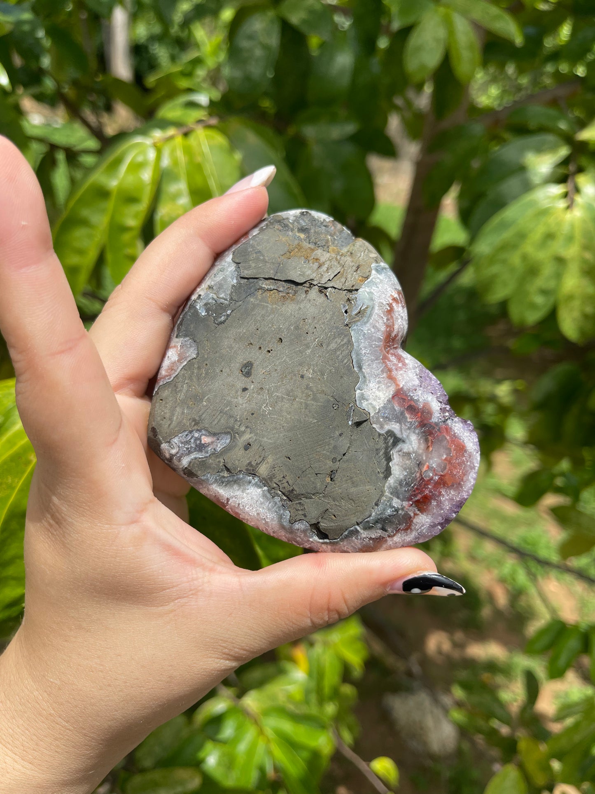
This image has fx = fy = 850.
The estimated depth of the surface at column 12, row 265 from the camera is 178 millimeters.
From the lens, the druzy amethyst heart at pixel column 310, row 395 is about 230 millimeters away.
In the comparison between the surface at column 363, row 56 and the surface at column 284, row 326, the closer to the camera is the surface at column 284, row 326.
The depth of the surface at column 72, row 608 is 203 millimeters.
